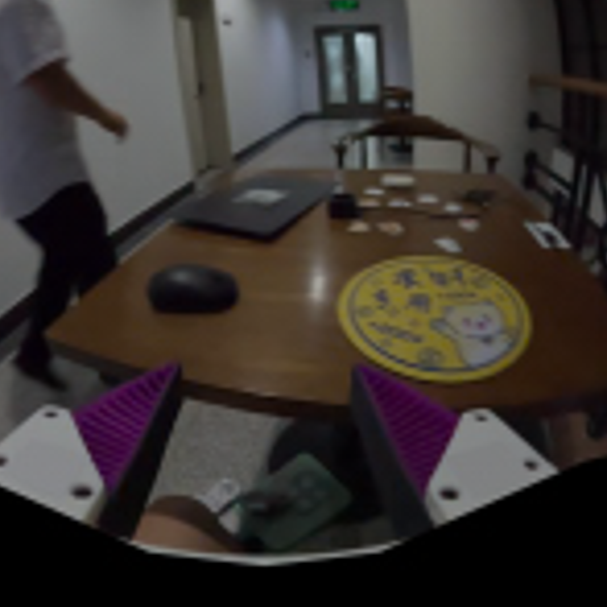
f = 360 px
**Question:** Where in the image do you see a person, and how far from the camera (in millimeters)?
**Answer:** x=43, y=109, 517 millimeters

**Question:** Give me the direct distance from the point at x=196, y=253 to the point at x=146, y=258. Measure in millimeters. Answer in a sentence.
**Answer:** I'd say 76 millimeters.

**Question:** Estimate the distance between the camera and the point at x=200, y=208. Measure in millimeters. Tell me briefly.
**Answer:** Approximately 619 millimeters.

